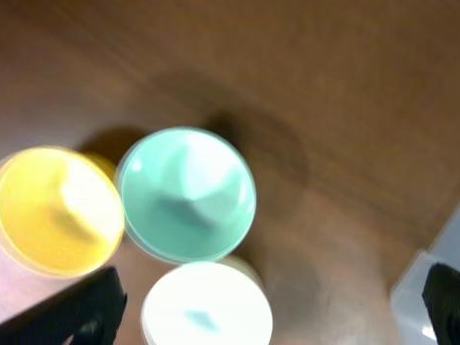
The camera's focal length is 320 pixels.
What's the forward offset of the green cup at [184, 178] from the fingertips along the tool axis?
0.207 m
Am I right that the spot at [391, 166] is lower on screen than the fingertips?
No
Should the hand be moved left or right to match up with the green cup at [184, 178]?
Left
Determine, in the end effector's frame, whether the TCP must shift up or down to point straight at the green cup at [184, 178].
Down
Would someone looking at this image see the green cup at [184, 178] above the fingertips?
Yes
